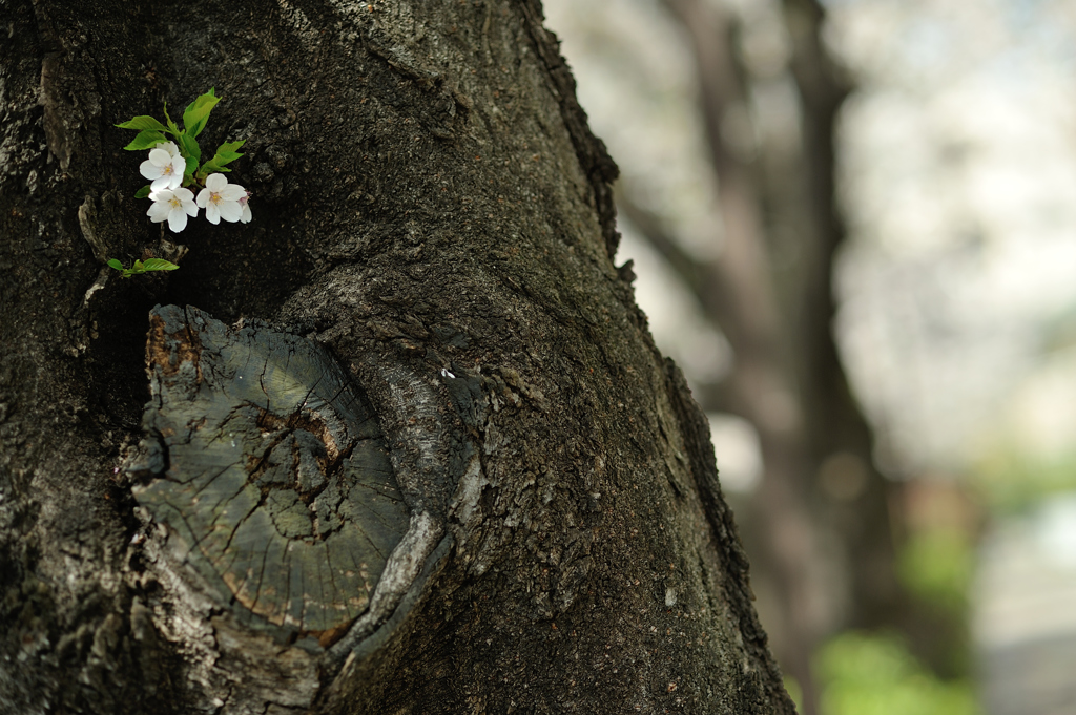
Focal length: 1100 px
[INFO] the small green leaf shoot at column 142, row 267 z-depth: 70 centimeters.
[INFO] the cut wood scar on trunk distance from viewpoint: 66 centimeters.
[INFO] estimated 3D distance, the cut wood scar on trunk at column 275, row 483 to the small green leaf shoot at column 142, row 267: 17 centimeters.
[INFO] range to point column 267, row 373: 70 centimeters.
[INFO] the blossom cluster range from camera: 72 centimeters.
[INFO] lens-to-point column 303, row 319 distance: 72 centimeters.
